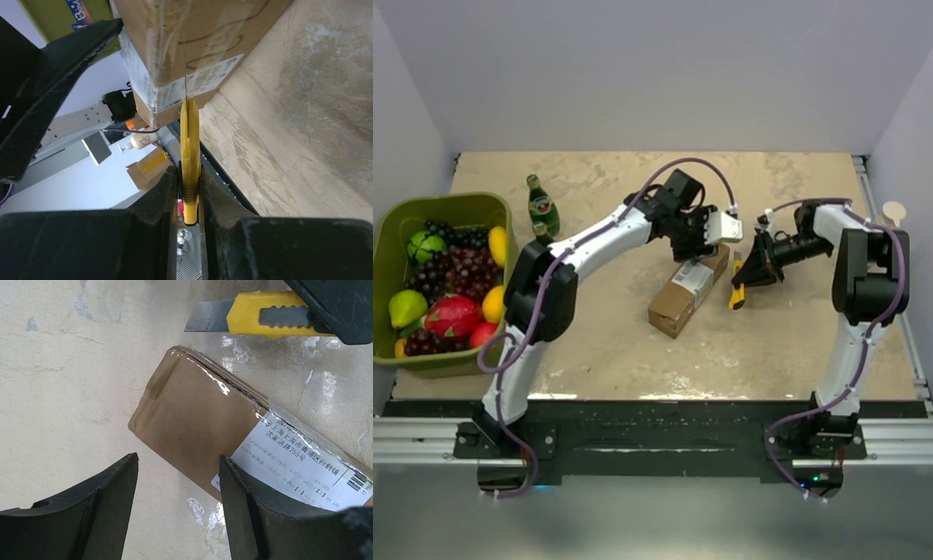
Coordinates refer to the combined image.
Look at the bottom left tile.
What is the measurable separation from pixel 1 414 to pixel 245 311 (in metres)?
0.325

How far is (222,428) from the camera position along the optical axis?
0.147 m

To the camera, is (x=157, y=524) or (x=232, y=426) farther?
(x=157, y=524)

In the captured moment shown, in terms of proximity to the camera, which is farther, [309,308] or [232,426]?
[232,426]

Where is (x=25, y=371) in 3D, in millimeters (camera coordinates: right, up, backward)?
(-198, 61, -270)

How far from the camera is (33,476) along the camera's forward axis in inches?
11.55

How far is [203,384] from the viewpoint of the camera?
0.479 feet

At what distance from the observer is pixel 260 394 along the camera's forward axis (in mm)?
200

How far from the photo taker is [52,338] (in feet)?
0.832

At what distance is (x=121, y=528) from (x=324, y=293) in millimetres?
143

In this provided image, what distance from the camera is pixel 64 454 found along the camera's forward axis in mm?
275

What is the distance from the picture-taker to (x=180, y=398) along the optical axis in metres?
0.151

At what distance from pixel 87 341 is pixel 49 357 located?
55 millimetres

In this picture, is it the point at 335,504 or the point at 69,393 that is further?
the point at 69,393

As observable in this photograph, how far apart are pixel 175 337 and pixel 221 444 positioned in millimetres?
124

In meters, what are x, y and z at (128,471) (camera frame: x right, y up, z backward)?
(-0.034, -0.027, -0.125)

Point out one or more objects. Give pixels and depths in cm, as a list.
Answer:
- white label (303, 455): 13.3 cm

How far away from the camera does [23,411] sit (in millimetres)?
280
